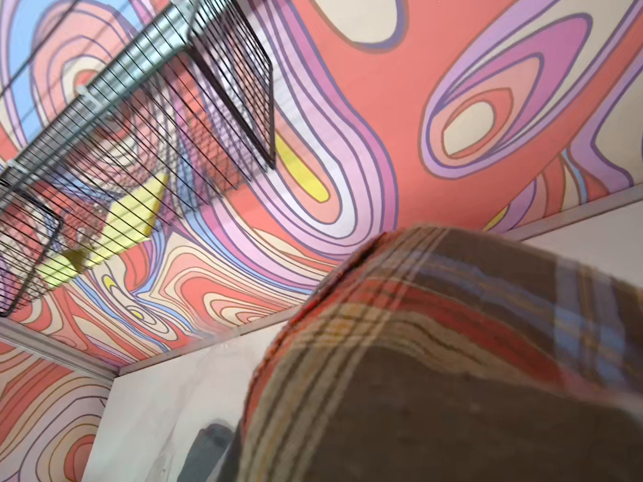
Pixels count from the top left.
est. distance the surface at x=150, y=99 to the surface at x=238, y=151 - 4.7 inches
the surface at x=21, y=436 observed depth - 22.9 inches
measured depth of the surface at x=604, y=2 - 13.6 inches
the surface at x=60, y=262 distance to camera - 10.3 inches
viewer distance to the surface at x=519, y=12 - 13.5 inches
